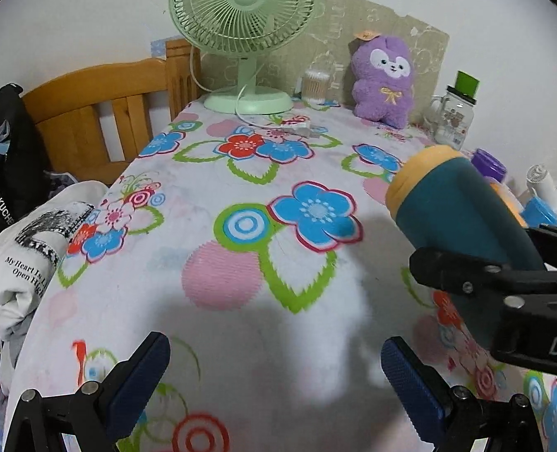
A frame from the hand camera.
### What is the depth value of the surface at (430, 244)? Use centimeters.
11.3cm

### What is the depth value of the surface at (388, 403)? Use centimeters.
11.1cm

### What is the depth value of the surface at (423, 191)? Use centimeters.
11.2cm

